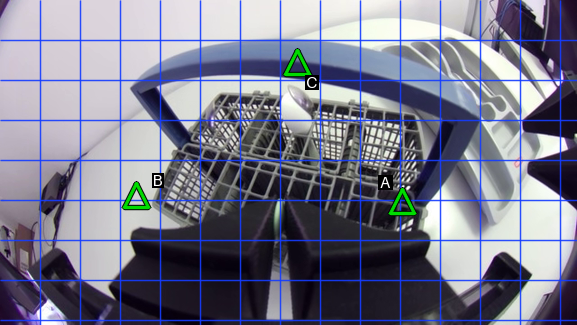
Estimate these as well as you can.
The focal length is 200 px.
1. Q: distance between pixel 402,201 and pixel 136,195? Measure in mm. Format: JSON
{"answer_mm": 431}
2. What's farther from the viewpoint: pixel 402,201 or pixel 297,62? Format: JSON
{"answer": "pixel 402,201"}
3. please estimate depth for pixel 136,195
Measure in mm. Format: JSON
{"answer_mm": 329}
